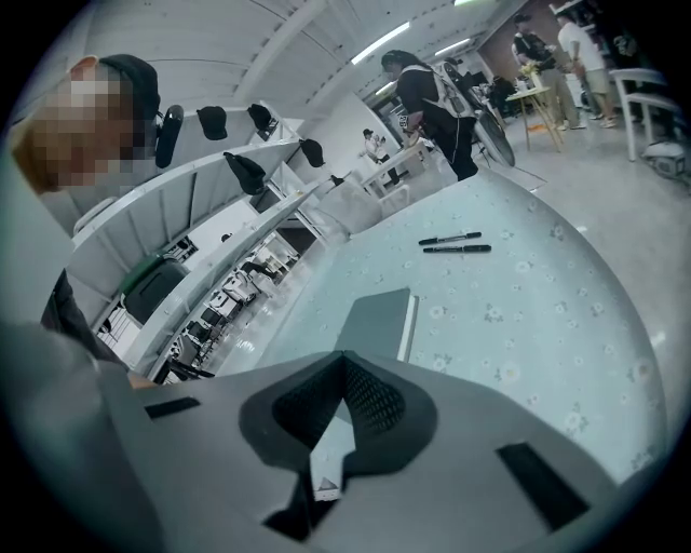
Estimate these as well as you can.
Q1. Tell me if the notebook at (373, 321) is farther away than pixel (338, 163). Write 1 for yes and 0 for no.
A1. 0

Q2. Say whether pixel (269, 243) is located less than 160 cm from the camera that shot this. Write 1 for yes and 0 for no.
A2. 0

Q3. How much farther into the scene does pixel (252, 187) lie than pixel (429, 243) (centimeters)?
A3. Around 34 cm.

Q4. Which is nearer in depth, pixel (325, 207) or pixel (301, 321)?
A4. Pixel (301, 321).

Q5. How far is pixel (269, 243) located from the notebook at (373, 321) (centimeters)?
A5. Around 390 cm.

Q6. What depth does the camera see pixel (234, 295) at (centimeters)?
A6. Around 496 cm.

